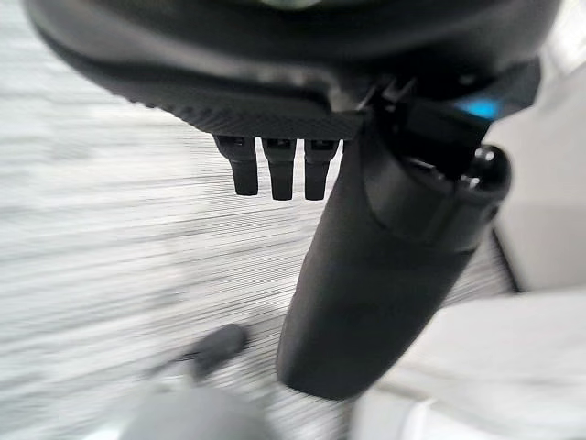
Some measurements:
**Estimate the camera's range to point (332, 124).
[A] 4.7 inches
[B] 8.3 inches
[C] 2.6 inches
[D] 14.7 inches**
C

**Estimate the camera's range to point (243, 225).
[A] 26.5 inches
[B] 50.5 inches**
A

**Estimate the camera's range to point (255, 278).
[A] 25.4 inches
[B] 50.9 inches**
A

**Estimate the camera's range to point (221, 237).
[A] 25.5 inches
[B] 40.3 inches**
A

**Estimate the camera's range to point (178, 290).
[A] 13.7 inches
[B] 23.1 inches
[C] 39.0 inches
[D] 65.9 inches**
B

